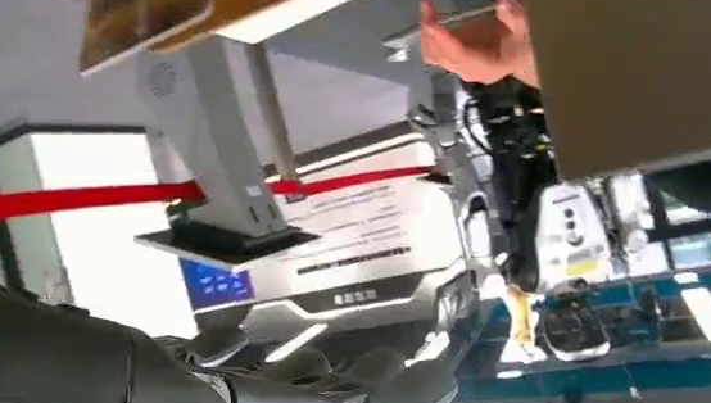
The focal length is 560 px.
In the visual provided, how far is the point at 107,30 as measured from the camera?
180 mm

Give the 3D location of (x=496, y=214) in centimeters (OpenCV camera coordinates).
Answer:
(47.7, 4.8, 195.5)

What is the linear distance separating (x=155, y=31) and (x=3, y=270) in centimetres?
377.9

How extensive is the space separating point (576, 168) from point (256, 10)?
159mm

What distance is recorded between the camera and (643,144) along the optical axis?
0.251 m

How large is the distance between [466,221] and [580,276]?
0.413 metres

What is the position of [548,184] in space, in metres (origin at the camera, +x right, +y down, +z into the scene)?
(0.633, -0.055, 1.896)

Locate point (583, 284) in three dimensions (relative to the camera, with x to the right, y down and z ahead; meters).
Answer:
(0.771, 0.285, 1.949)

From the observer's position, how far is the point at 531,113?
1.931 m

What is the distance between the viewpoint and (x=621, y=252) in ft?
6.364

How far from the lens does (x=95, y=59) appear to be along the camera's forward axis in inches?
6.96

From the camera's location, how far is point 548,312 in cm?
197.6

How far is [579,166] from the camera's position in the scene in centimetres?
26.2

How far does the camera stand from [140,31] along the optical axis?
17.3cm

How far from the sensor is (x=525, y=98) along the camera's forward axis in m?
1.941
